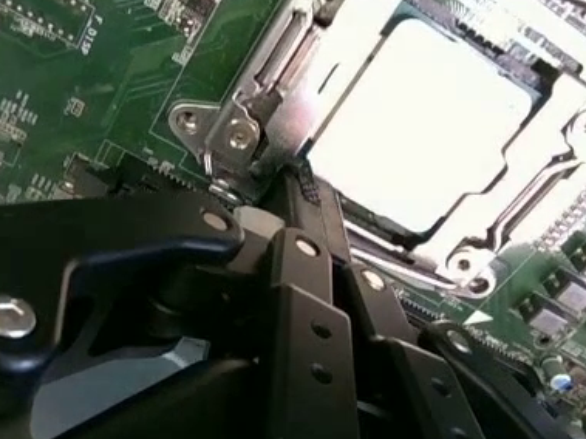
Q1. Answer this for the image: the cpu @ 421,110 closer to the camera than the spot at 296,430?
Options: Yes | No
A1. No

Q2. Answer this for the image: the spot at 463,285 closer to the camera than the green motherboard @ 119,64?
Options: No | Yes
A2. No

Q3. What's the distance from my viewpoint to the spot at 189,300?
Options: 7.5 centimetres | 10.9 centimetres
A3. 10.9 centimetres

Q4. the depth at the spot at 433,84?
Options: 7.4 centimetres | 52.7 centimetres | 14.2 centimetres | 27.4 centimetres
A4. 14.2 centimetres

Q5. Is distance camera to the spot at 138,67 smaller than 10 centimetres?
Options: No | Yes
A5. No

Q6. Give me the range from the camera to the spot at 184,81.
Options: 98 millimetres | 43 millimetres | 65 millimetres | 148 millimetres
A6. 148 millimetres

